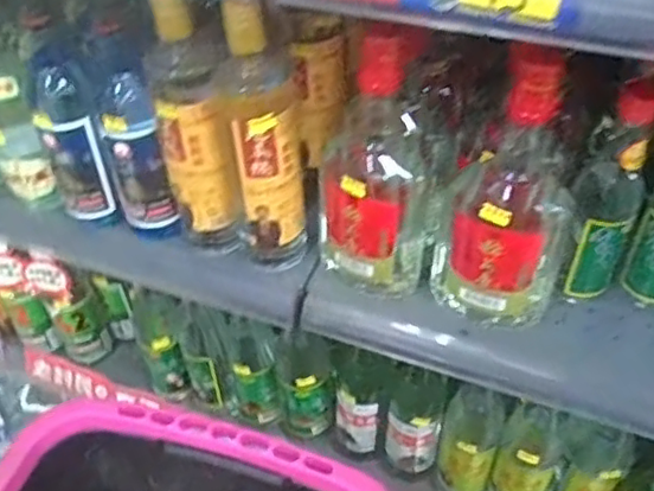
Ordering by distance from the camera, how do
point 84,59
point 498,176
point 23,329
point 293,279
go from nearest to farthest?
point 498,176 → point 84,59 → point 293,279 → point 23,329

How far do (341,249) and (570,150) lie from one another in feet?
0.684

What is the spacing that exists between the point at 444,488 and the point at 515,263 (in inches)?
16.17

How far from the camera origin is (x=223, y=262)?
0.727 m

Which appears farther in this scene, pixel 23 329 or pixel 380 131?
pixel 23 329

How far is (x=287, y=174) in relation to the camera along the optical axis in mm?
623

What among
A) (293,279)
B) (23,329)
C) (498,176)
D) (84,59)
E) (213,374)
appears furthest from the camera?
(23,329)

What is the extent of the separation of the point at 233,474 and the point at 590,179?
42.1cm

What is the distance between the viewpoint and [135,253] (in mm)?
772

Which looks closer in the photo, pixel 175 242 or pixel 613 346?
pixel 613 346

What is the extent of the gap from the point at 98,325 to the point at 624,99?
2.439 ft

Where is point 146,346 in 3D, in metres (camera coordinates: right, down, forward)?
(-0.228, 0.127, 0.898)

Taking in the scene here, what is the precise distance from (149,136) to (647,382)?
48.6cm

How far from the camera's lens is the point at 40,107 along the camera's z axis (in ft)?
2.111

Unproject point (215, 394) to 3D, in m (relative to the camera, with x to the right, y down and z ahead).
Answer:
(-0.143, 0.189, 0.910)

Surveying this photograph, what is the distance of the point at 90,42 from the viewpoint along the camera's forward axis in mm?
620

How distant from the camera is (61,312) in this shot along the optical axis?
92.6 cm

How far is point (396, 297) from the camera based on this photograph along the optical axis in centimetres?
69.3

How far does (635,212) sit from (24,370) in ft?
2.874

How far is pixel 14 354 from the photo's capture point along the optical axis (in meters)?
1.048

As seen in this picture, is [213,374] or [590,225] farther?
[213,374]

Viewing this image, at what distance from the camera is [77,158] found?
2.253ft

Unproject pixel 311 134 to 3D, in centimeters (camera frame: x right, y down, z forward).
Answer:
(-1.6, -10.8, 70.9)
